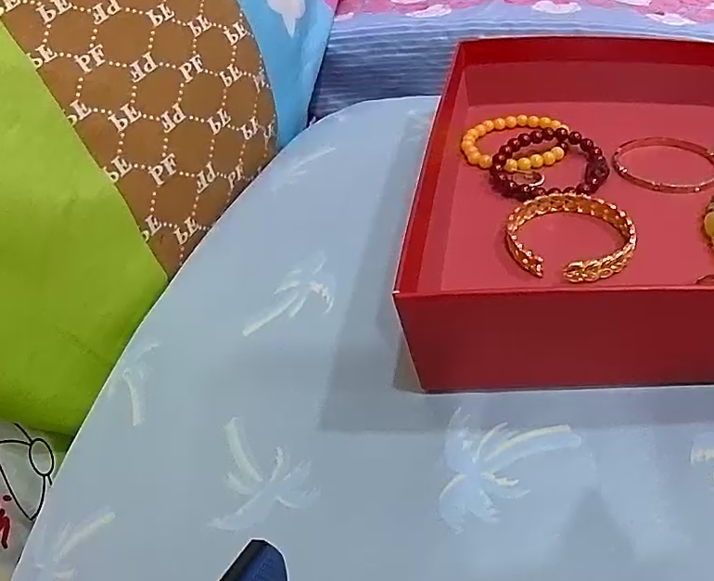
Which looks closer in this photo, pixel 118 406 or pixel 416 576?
pixel 416 576

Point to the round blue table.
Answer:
(350, 481)

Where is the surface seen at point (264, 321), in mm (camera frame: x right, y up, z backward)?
(-42, -13, -257)

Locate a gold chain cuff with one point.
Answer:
(572,239)

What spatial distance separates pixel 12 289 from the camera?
23.3 centimetres

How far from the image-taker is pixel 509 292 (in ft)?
0.53

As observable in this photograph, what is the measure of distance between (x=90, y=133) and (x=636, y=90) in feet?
1.07

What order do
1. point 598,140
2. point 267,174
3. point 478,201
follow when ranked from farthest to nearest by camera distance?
point 267,174 > point 598,140 > point 478,201

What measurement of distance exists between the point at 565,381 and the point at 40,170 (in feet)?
0.83

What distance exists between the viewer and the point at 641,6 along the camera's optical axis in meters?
0.39

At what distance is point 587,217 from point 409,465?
0.491ft

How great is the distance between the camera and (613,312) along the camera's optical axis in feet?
0.52

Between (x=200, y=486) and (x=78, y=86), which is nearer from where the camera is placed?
(x=200, y=486)

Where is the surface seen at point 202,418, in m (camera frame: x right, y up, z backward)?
(-0.065, -0.049, -0.225)

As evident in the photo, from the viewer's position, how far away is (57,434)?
26.8cm

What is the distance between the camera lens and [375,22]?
447mm

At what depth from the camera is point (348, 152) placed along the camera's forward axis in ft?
1.18

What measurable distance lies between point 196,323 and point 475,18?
1.041ft

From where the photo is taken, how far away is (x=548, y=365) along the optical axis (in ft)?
0.59

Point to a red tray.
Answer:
(702, 342)

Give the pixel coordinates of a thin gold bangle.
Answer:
[665, 165]
